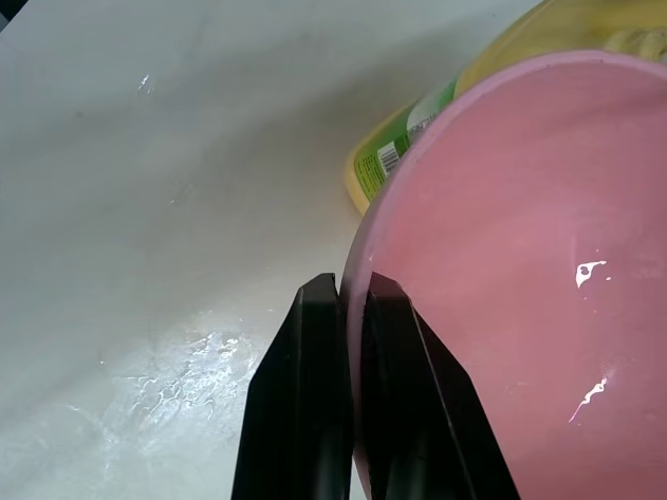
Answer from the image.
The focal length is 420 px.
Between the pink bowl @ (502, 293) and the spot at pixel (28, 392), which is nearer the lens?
The pink bowl @ (502, 293).
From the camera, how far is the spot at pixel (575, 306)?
~15.1 centimetres.
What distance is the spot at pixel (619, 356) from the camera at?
~15.2 centimetres.
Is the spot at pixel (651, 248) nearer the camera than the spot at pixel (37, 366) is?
Yep.
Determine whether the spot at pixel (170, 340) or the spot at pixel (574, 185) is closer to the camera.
The spot at pixel (574, 185).
